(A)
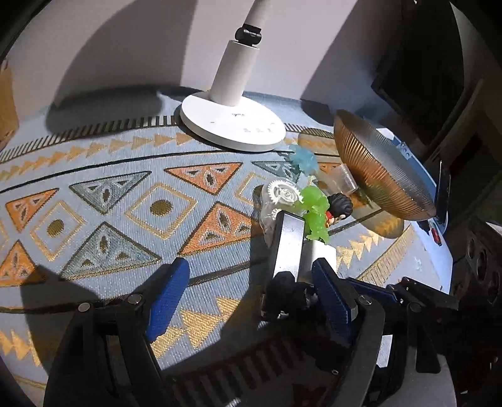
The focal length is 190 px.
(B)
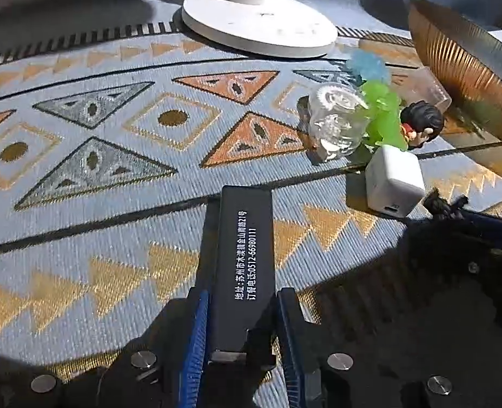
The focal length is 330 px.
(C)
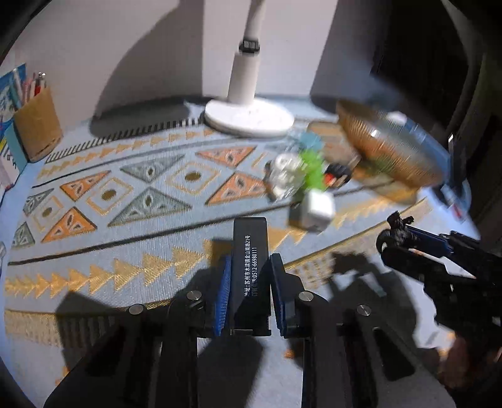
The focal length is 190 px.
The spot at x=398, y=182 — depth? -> It's about 28.1 centimeters away.
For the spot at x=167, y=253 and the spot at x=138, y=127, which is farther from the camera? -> That would be the spot at x=138, y=127.
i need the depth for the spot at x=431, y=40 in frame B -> Roughly 24.9 centimeters from the viewpoint.
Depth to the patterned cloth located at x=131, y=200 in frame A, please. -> About 13.8 centimeters from the camera.
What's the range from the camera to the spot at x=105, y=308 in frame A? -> The depth is 6.1 centimeters.
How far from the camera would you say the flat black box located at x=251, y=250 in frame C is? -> Depth: 12.0 centimeters.
